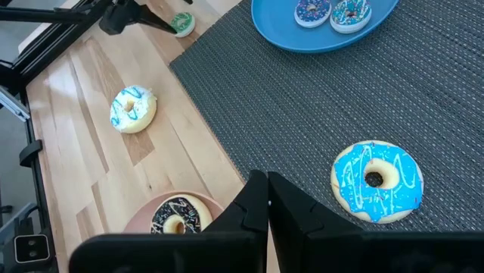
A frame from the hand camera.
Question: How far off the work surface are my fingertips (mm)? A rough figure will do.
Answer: 191

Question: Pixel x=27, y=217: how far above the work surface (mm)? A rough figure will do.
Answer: 19

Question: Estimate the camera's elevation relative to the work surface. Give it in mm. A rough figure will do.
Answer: 296

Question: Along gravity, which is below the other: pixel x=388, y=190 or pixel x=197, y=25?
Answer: pixel x=197, y=25

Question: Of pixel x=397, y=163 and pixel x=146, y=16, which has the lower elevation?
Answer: pixel x=397, y=163

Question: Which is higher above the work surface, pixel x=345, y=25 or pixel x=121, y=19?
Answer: pixel x=121, y=19

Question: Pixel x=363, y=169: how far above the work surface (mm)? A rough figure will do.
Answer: 24

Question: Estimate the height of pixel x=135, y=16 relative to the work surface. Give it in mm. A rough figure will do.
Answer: 108

